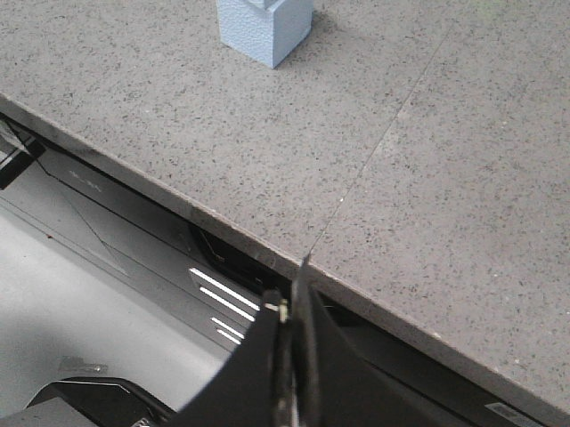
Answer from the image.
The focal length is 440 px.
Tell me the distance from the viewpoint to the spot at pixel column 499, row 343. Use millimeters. 279 mm
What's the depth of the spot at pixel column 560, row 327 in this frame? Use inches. 11.2 in
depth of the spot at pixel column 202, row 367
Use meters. 1.123 m
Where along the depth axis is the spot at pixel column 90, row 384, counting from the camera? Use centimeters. 108.8 cm
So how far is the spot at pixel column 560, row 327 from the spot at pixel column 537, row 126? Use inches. 6.7 in
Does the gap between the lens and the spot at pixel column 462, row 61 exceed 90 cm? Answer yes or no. no
